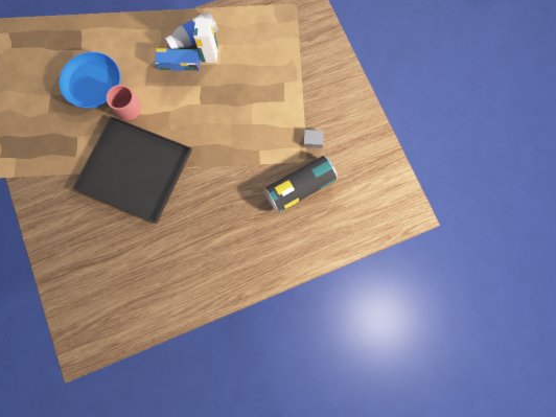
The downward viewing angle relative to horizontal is 78 deg.
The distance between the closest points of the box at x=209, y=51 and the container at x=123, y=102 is 150 millimeters.
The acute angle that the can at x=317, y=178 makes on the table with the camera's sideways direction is 30 deg.
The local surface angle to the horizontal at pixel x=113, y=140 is 0 deg.
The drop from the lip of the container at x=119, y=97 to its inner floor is 52 millimeters.
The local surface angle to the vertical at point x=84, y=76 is 90 deg.
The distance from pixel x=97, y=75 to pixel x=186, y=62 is 186 millimeters.
